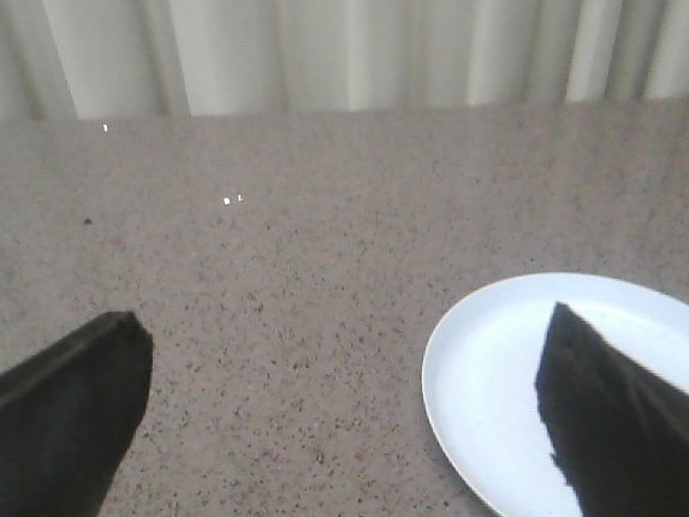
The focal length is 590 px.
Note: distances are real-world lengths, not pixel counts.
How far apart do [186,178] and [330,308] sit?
0.226 meters

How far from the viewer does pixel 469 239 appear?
447 mm

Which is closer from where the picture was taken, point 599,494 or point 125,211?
point 599,494

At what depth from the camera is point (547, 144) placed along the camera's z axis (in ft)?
1.838

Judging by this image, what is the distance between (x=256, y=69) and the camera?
64.0 centimetres

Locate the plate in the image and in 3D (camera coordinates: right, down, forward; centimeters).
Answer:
(500, 385), at (8.9, 7.2, 34.2)

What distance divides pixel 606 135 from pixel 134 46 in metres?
0.501

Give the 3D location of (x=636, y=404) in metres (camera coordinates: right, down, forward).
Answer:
(0.038, 0.019, 0.078)

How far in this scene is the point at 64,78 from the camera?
2.122 ft

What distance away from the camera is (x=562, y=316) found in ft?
0.324

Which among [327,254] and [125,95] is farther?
[125,95]

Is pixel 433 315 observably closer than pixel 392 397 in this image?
No

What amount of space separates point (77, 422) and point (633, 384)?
0.075m

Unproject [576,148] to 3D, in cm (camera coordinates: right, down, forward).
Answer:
(21.8, -10.3, 55.1)

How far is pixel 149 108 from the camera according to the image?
0.680 metres

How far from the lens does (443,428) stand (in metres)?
0.309

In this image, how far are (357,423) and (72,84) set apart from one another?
518 millimetres

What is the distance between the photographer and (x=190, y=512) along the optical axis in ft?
0.959
